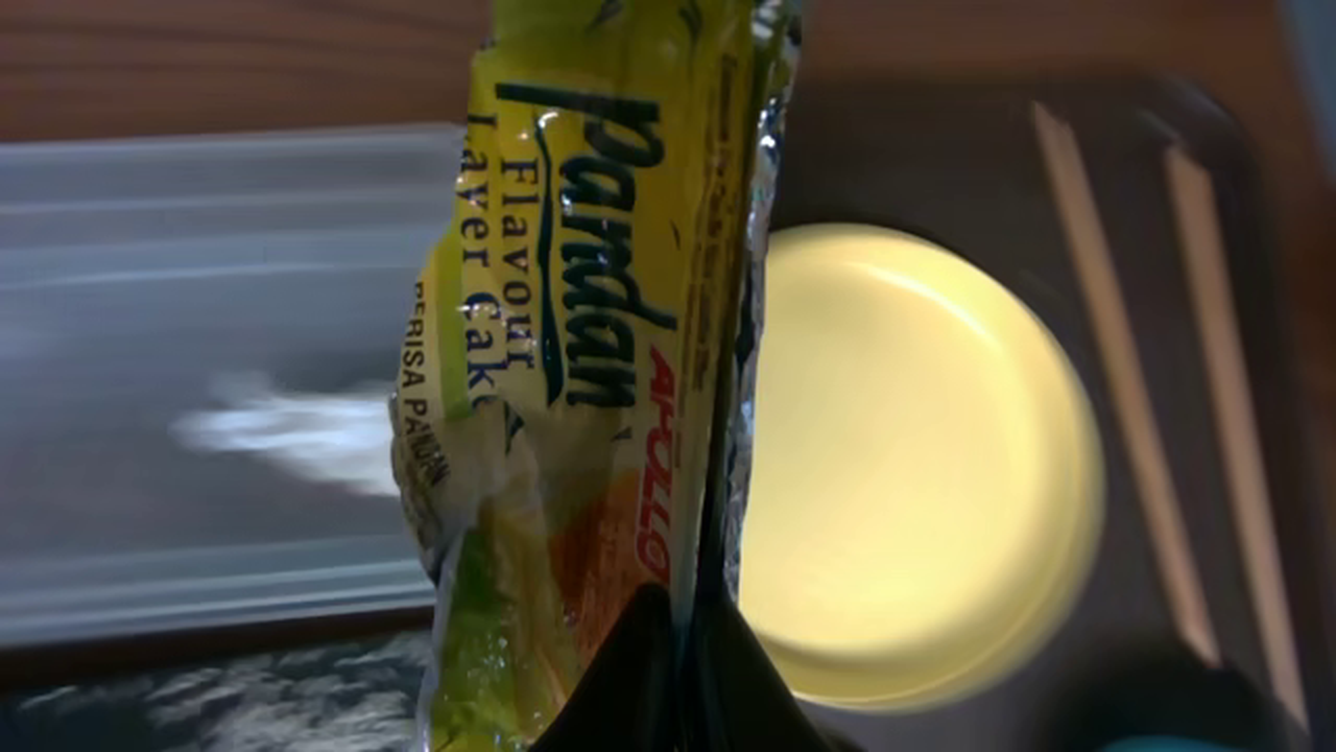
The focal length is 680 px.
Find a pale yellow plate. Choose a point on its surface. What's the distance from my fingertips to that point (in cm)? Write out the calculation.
Where the fingertips would meet: pixel (666, 617), depth ≈ 9.5 cm
Pale yellow plate: pixel (925, 514), depth ≈ 28.3 cm
Forward = object depth − fingertip depth = 28.3 − 9.5 = 18.8 cm
Right of the fingertips ≈ 10.6 cm
Down from the fingertips ≈ 2.4 cm
Straight-line distance = √(forward² + right² + down²) = √(18.8² + 10.6² + 2.4²) = 21.7 cm
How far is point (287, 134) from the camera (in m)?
0.294
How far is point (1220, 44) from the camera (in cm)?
31.6
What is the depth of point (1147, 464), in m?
0.290
